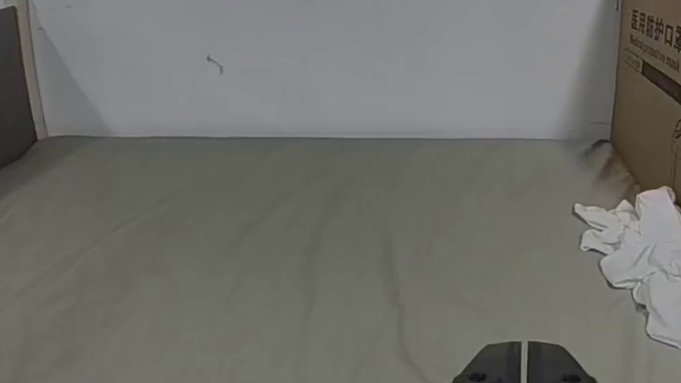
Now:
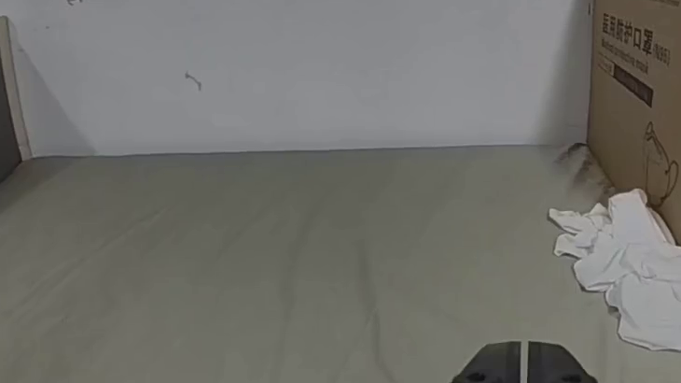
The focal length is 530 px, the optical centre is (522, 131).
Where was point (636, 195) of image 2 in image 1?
[664, 193]
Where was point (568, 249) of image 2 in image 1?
[594, 245]
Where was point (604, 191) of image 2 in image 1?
[630, 189]
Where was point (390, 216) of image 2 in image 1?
[413, 206]
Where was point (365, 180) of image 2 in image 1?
[387, 169]
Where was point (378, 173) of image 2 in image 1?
[401, 162]
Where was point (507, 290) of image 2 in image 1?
[533, 284]
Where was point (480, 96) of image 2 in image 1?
[505, 89]
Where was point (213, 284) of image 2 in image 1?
[232, 269]
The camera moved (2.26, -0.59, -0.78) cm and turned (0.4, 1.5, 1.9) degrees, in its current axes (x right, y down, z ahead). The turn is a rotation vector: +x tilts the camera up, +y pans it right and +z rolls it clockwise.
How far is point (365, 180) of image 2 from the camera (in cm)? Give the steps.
Same point in image 1: (387, 169)
Lens distortion: small
Corrected for the turn = (387, 169) rotated by (-0.4, -1.5, -1.9) degrees = (373, 178)
Parallax in x = 373 − 365 = 8 px, too small to triangulate
Depth by eye ≈ 98.7 cm
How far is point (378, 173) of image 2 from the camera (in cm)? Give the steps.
Same point in image 1: (401, 162)
Lens distortion: small
Corrected for the turn = (401, 162) rotated by (-0.4, -1.5, -1.9) degrees = (387, 170)
Parallax in x = 387 − 378 = 9 px, too small to triangulate
Depth by eye ≈ 103.0 cm
